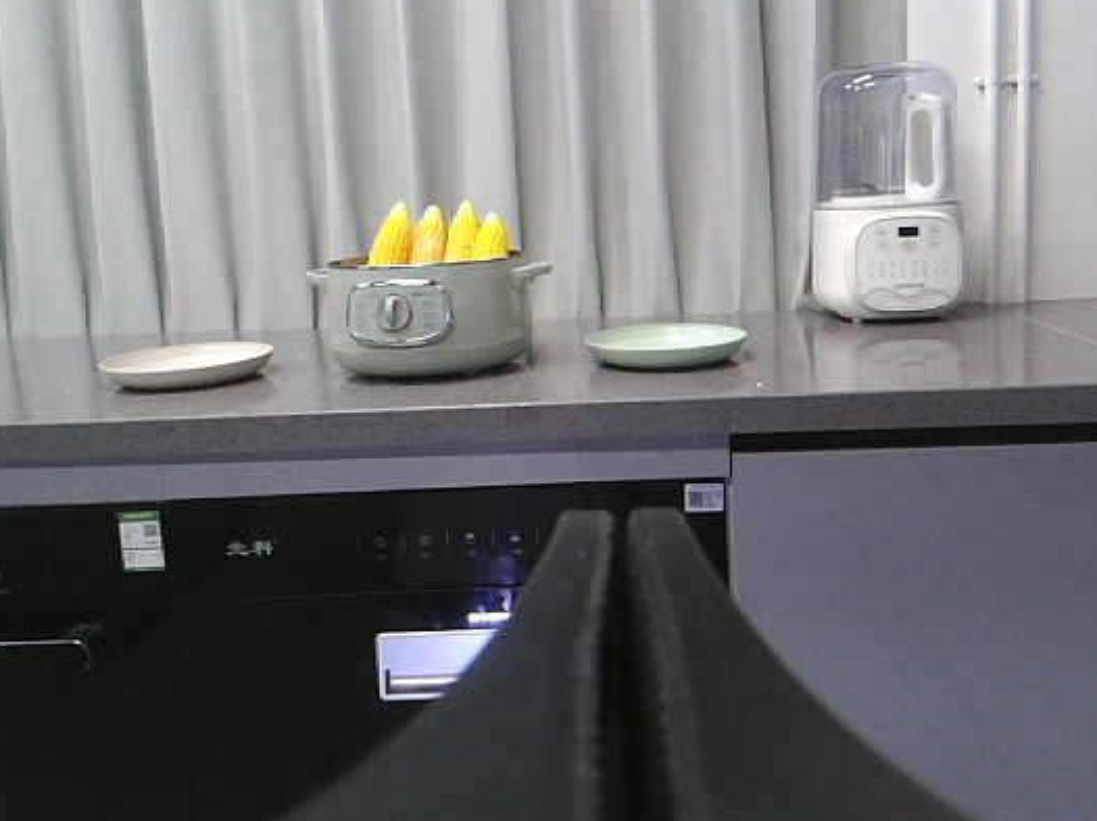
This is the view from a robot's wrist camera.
### If a printed copy of the photo were rotated by 180 degrees twice, where would the white blender be, left or right?
right

### In image coordinates where x increases rightward, what sign, positive or negative, does the horizontal displacement from the corn to the white blender have?
positive

### In a horizontally flipped print of this photo, which half, right or left, should you tell a friend to check for the white plate @ (186,365)?
right

